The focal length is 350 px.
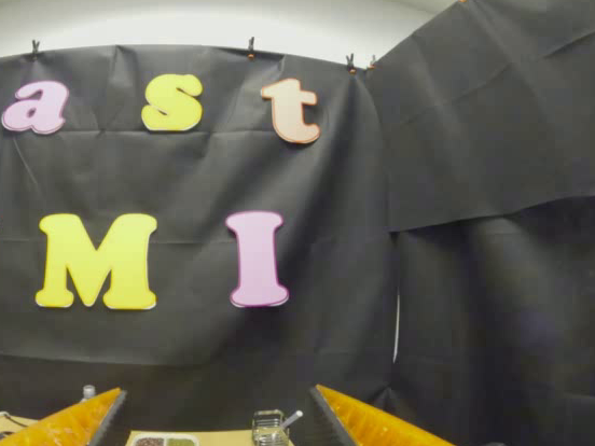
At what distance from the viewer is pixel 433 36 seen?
881 millimetres

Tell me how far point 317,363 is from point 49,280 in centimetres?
84.7

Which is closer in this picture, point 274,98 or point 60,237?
point 60,237

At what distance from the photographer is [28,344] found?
71.5 centimetres

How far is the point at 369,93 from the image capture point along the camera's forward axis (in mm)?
1254

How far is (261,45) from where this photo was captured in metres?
1.274

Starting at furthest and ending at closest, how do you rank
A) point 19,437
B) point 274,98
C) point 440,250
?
1. point 274,98
2. point 440,250
3. point 19,437

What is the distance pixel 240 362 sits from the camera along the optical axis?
0.921 metres

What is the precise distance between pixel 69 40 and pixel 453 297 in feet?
5.558

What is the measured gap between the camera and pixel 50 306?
2.548 feet

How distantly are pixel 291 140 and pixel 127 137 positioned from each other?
52.8cm

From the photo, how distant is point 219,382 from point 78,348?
43.1cm

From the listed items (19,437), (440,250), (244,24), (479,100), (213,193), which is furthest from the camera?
(244,24)

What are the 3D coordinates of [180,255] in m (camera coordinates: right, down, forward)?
(-0.332, 0.105, 0.954)

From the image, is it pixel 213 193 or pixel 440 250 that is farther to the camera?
pixel 213 193

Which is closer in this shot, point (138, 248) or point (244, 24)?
point (138, 248)

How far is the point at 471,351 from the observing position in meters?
0.734

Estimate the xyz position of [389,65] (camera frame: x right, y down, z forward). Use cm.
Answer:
(36.7, -64.7, 111.8)

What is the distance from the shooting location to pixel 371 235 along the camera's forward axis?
1.094 m

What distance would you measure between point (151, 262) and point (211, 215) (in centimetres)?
23.6

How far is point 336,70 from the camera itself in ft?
4.243

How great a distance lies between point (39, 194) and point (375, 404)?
1.303 metres

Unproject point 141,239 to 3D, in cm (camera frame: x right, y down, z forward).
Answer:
(-44.4, 4.9, 93.1)
